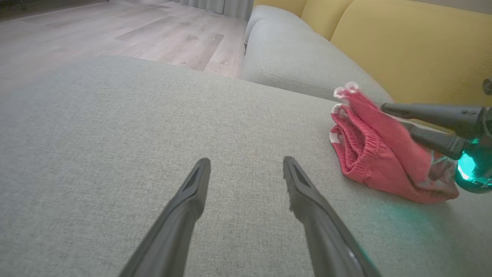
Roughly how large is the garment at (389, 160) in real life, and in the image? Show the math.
True size ≈ 17.3 cm
Edges: (331, 114), (441, 201)
Size in pixels = √((441 - 331)² + (201 - 114)²) = 140 px
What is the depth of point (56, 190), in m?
0.157
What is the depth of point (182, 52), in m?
1.477
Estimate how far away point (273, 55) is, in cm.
68.6
